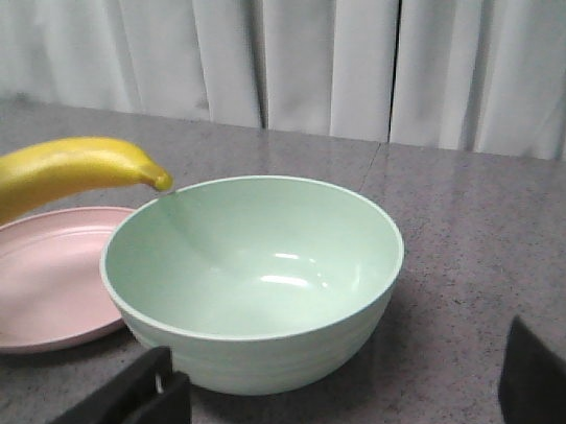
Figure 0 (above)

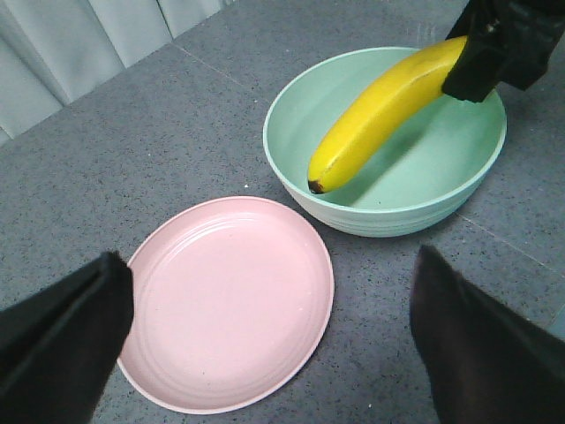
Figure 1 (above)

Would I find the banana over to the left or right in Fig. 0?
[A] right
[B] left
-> B
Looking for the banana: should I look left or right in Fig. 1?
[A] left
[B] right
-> B
